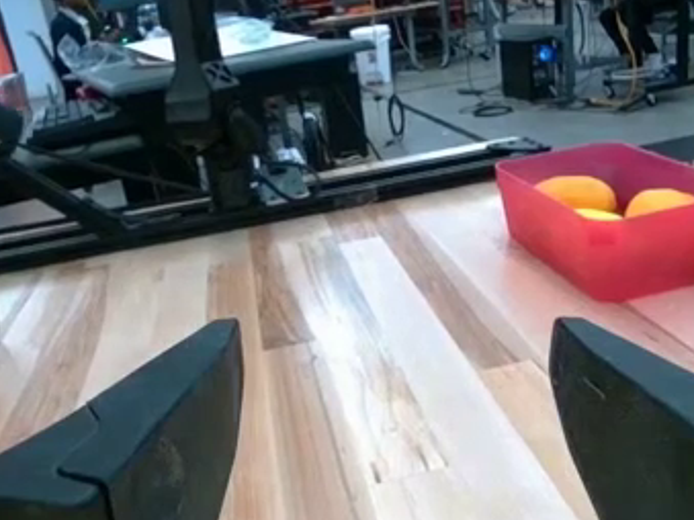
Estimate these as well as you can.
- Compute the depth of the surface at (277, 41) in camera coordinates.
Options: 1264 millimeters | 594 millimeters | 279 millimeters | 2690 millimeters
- 1264 millimeters
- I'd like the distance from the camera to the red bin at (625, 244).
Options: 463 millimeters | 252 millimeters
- 463 millimeters
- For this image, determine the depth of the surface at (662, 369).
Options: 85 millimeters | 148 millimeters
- 85 millimeters
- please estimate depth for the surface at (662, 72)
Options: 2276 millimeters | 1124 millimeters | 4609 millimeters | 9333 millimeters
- 4609 millimeters
